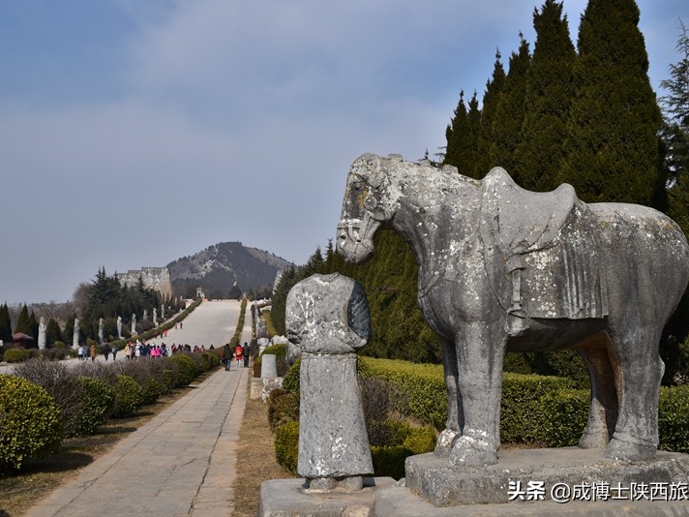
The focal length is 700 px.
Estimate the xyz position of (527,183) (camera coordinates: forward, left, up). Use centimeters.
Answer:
(1412, -370, 151)

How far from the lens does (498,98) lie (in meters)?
18.3

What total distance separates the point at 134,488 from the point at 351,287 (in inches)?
207

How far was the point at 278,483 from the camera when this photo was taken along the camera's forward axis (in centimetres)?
562

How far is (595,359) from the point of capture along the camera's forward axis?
4.85 m

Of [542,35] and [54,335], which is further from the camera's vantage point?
[54,335]

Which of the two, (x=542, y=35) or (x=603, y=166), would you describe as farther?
(x=542, y=35)

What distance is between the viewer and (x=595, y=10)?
1307 centimetres

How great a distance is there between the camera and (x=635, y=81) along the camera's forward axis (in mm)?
12339

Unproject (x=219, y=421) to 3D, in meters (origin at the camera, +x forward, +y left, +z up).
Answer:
(16.75, 3.02, -3.93)

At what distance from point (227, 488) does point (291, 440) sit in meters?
1.04

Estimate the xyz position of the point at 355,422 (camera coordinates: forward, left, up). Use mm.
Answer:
(5458, -87, -1284)

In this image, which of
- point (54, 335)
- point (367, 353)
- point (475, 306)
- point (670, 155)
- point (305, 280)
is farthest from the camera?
point (54, 335)

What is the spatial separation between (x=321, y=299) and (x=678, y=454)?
8.88 feet

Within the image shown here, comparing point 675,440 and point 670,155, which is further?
point 670,155

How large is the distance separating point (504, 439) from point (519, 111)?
8257 millimetres

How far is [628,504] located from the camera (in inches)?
160

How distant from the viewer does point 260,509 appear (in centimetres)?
502

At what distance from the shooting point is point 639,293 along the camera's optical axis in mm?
4368

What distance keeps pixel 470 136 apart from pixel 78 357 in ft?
119

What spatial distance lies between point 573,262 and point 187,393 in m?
23.4

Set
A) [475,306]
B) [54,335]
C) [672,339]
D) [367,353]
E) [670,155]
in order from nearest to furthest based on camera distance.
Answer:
[475,306], [672,339], [670,155], [367,353], [54,335]

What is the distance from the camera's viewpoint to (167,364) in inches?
1053
